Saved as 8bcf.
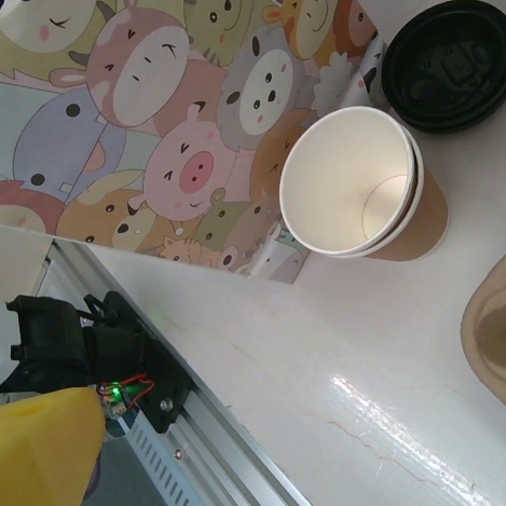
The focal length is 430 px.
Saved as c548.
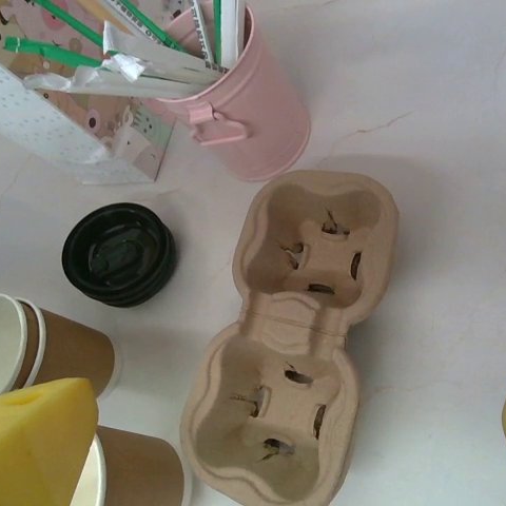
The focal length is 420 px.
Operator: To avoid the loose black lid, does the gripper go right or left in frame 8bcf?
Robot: Left.
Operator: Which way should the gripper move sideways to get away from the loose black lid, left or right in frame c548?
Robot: Right.
